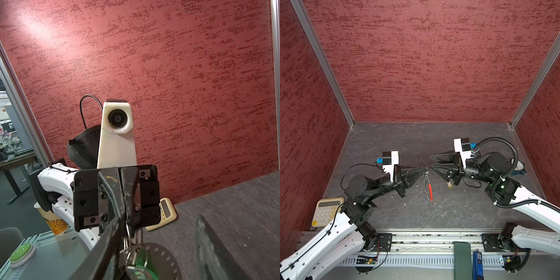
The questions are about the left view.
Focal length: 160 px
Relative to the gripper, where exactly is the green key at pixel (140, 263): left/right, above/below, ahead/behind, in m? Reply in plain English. That's 0.010m left, 0.042m down and 0.002m forward.
